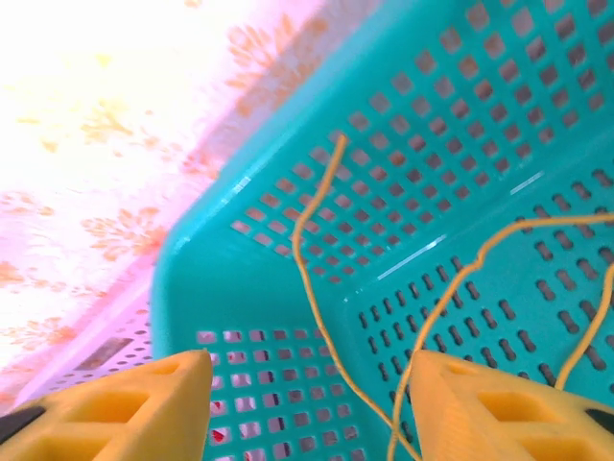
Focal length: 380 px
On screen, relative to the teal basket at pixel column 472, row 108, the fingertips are lower.
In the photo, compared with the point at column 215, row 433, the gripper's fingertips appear higher.
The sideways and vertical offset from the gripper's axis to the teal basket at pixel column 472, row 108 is 0.06 m right and 0.05 m up.
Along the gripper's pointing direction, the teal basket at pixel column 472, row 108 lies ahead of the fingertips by 0.09 m.
